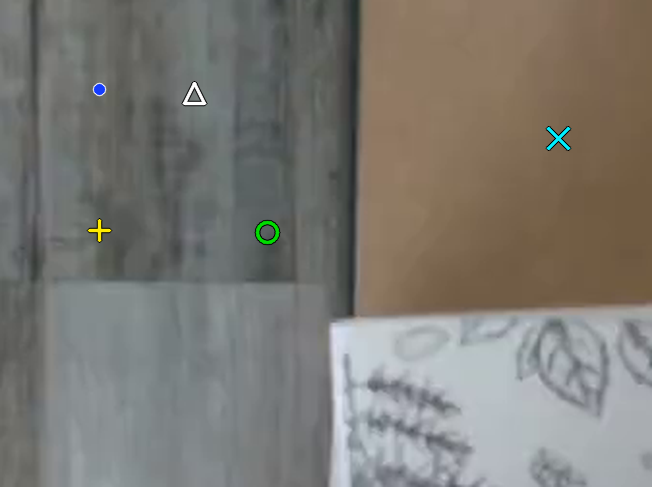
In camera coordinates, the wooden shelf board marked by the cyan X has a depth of 31.7 cm.
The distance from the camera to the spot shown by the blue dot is 39.0 cm.
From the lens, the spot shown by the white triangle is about 39.1 cm away.
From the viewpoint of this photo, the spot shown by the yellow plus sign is 38.5 cm away.
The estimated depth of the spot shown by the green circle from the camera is 38.7 cm.
